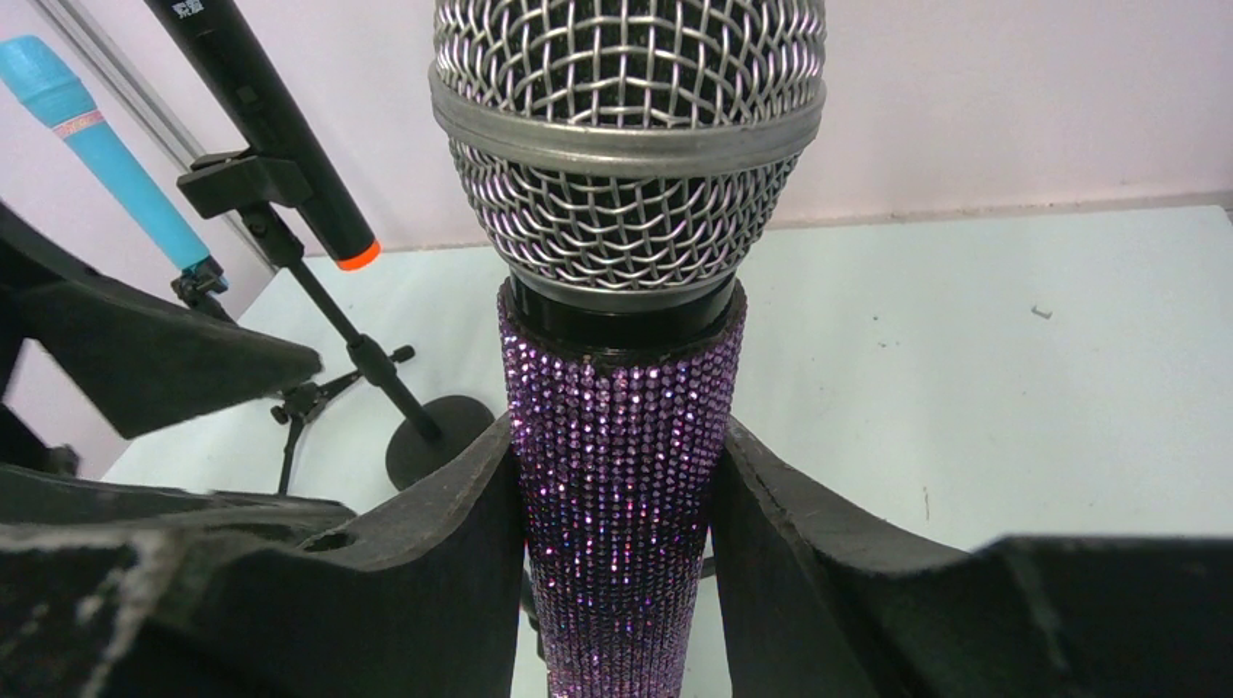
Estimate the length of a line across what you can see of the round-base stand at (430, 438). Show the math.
Real size ≈ 10.4 cm
Edge pixels: (388, 473), (477, 400)
Size in the image = sqrt((477 - 388)^2 + (473 - 400)^2) = 115 px
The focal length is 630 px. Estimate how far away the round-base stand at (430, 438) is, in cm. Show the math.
Depth = focal length * real size / size in the image = 630 * 10.4 / 115 = 57.0 cm
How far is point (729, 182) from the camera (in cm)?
7.0
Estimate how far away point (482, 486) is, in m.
0.096
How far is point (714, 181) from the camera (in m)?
0.069
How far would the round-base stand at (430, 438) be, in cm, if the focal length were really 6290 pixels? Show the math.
Depth = focal length * real size / size in the image = 6290 * 10.4 / 115 = 568.8 cm
